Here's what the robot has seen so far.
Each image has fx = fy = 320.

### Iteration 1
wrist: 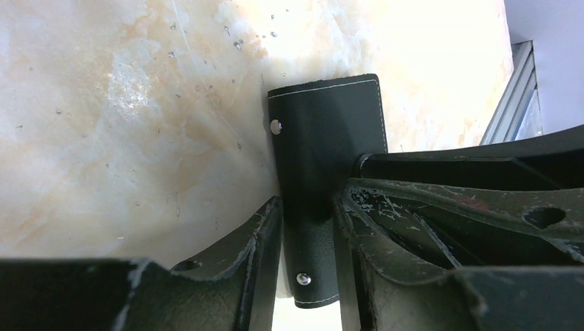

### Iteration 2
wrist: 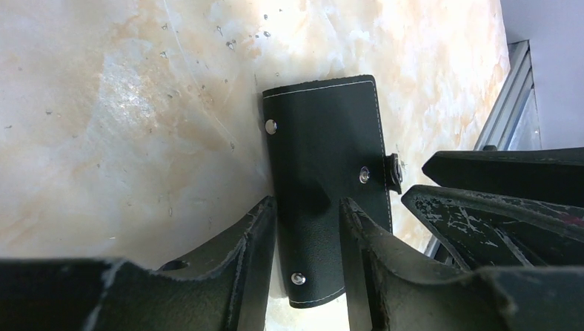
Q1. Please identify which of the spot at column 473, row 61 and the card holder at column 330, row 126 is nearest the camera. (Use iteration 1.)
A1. the card holder at column 330, row 126

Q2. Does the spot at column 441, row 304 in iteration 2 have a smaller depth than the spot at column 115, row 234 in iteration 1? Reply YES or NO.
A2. YES

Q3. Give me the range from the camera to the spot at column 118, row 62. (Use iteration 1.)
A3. 10.7 cm

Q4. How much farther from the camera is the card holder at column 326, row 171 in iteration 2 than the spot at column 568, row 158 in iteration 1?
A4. 5.1 cm

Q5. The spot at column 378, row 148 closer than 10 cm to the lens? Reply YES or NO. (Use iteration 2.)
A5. NO

